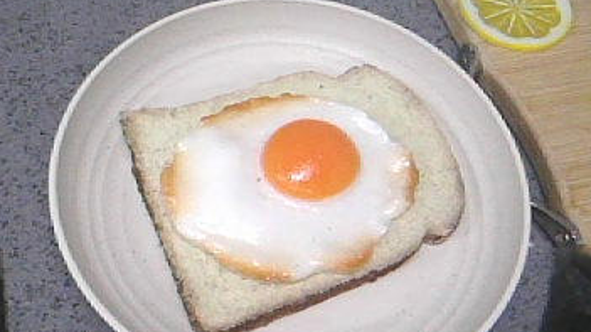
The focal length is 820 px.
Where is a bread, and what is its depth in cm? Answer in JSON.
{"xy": [226, 302], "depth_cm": 31.4}
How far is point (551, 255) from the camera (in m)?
0.359
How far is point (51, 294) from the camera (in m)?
0.328
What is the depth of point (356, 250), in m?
0.326
